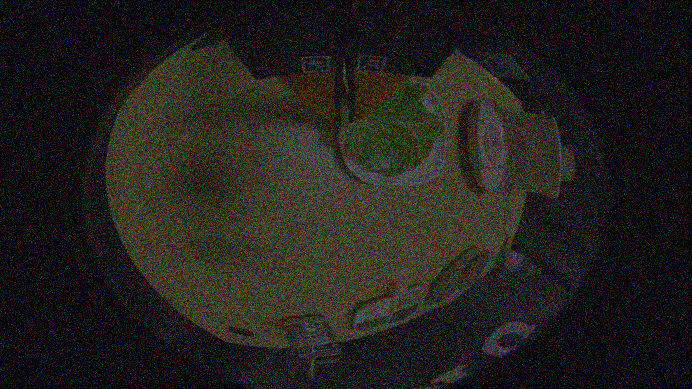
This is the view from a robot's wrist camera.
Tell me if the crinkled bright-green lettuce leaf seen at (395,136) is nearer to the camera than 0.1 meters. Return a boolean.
false
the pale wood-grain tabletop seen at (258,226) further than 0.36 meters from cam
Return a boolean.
false
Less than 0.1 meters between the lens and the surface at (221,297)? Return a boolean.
false
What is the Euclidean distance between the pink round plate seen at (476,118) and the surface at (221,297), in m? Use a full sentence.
The segment joining the pink round plate seen at (476,118) and the surface at (221,297) has a length of 0.518 meters.
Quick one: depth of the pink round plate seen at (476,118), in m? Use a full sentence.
In this image, the depth of the pink round plate seen at (476,118) is roughly 0.196 meters.
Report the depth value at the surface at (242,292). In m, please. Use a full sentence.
The range from the camera to the surface at (242,292) is 0.184 meters.
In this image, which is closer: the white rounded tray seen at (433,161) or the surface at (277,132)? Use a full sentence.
Of the white rounded tray seen at (433,161) and the surface at (277,132), the one in front from the camera's view is the surface at (277,132).
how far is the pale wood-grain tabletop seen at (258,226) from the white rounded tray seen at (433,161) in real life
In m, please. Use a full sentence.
The real-world distance between the white rounded tray seen at (433,161) and the pale wood-grain tabletop seen at (258,226) is approximately 0.227 meters.
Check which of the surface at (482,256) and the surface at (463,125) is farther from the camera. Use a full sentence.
For the surface at (482,256) versus the surface at (463,125), the deeper object is the surface at (482,256).
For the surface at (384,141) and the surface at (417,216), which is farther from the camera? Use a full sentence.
Given the surface at (384,141) and the surface at (417,216), the farther one from the lens is the surface at (417,216).
